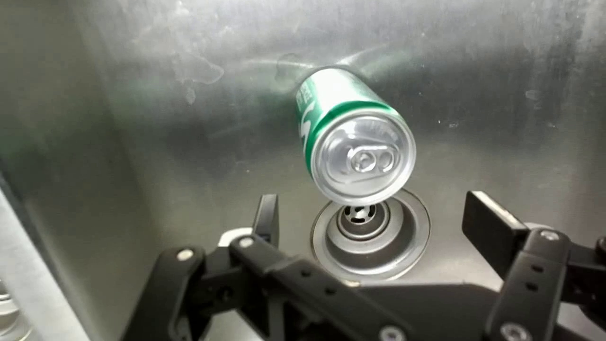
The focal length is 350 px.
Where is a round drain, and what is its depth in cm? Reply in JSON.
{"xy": [369, 238], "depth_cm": 33.0}
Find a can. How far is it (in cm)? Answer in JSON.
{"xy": [354, 130], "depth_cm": 16.8}
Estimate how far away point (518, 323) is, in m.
0.072
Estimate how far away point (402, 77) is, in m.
0.256
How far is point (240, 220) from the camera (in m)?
0.296
